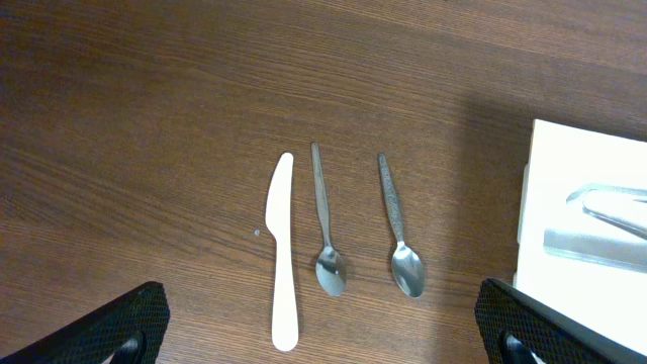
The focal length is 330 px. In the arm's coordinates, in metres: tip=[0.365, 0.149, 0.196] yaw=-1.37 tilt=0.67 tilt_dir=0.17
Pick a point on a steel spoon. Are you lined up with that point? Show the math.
Steel spoon: pixel (407, 267)
Going straight down, the gripper lands at: (318, 268)
Gap right in the picture ~ 0.082 m
Gap up in the picture ~ 0.001 m
Picture right, in the arm's axes = (cos(yaw), sin(yaw)) = (cos(-1.37), sin(-1.37)) = (0.199, -0.980)
Picture up, in the arm's axes = (-sin(yaw), cos(yaw)) = (0.980, 0.199)
Move = gap right * picture right + gap up * picture up = 0.082 * (0.199, -0.980) + 0.001 * (0.980, 0.199) = (0.017, -0.080) m
Target = tip + move = (0.365, 0.149) + (0.017, -0.080) = (0.382, 0.069) m
Length of the move = sqrt(0.017**2 + (-0.080)**2) = 0.082 m
Lined up (within 0.02 m)? 0.082 >= 0.02, so no
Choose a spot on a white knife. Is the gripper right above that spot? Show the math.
White knife: pixel (277, 210)
Going straight down, the gripper lands at: (318, 268)
Gap right in the picture ~ -0.037 m
Gap up in the picture ~ 0.052 m
Picture right, in the arm's axes = (cos(yaw), sin(yaw)) = (cos(-1.37), sin(-1.37)) = (0.199, -0.980)
Picture up, in the arm's axes = (-sin(yaw), cos(yaw)) = (0.980, 0.199)
Move = gap right * picture right + gap up * picture up = -0.037 * (0.199, -0.980) + 0.052 * (0.980, 0.199) = (0.044, 0.047) m
Target = tip + move = (0.365, 0.149) + (0.044, 0.047) = (0.409, 0.196) m
Length of the move = sqrt(0.044**2 + 0.047**2) = 0.064 m
Lined up (within 0.02 m)? 0.064 >= 0.02, so no
